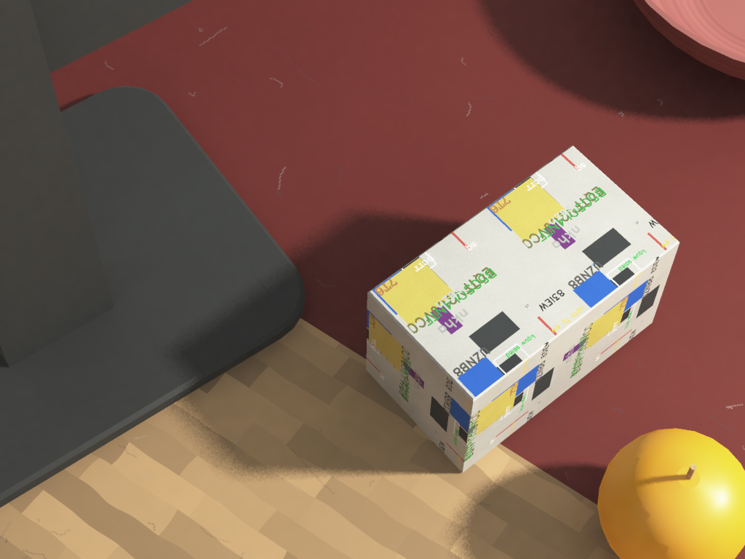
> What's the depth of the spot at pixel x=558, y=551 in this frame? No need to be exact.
The estimated depth of the spot at pixel x=558, y=551 from the camera is 66 centimeters.
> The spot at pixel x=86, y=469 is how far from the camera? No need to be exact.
The camera's distance to the spot at pixel x=86, y=469 comes out to 68 centimeters.
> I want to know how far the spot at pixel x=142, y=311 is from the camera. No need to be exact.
The z-distance from the camera to the spot at pixel x=142, y=311 is 71 centimeters.
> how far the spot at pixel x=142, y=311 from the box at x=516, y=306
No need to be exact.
The vector from the spot at pixel x=142, y=311 to the box at x=516, y=306 has a length of 18 centimeters.
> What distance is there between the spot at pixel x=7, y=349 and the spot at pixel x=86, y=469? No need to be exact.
The spot at pixel x=86, y=469 lies at a distance from the spot at pixel x=7, y=349 of about 6 centimeters.
